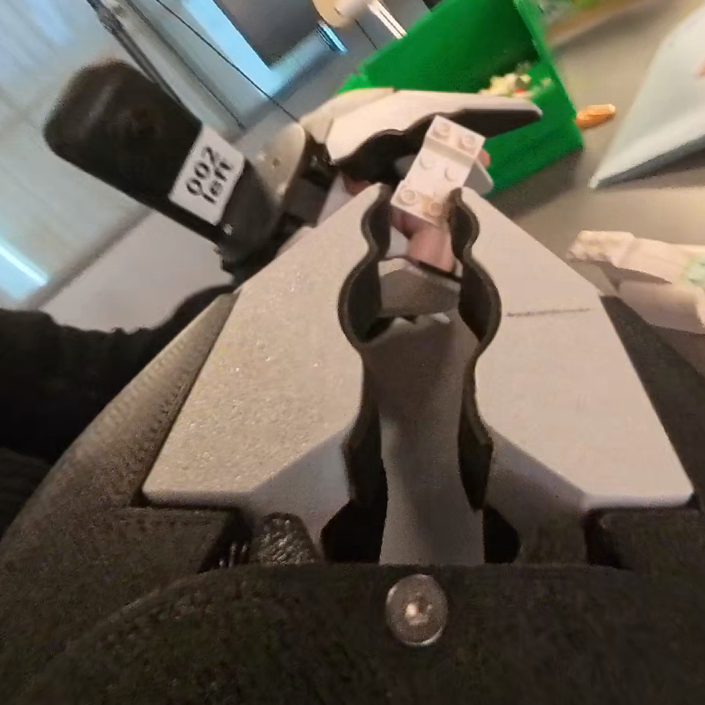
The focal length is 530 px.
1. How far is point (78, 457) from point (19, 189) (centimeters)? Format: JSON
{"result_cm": 315.0}
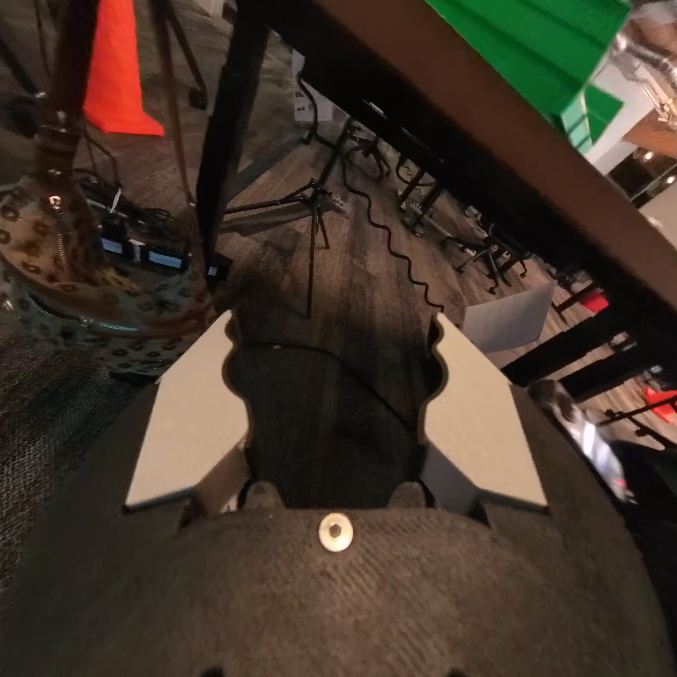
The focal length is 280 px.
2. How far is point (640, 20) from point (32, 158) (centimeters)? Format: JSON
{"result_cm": 669.2}
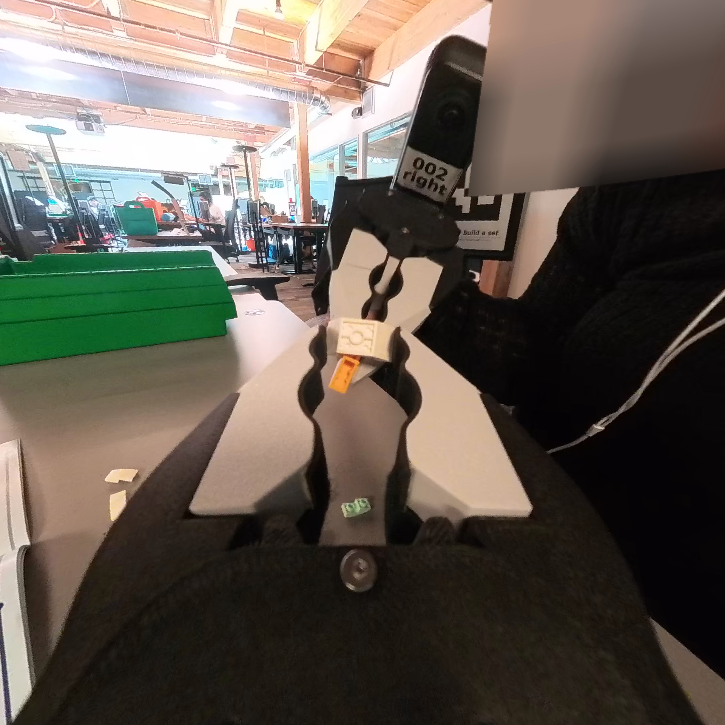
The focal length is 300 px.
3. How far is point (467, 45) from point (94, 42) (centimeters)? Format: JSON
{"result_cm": 623.1}
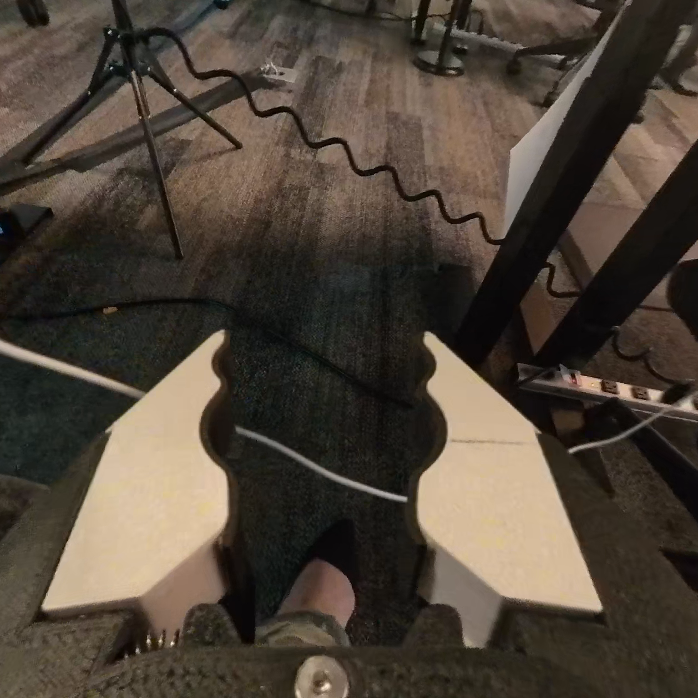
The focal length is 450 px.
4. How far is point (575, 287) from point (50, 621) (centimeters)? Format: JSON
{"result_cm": 131.3}
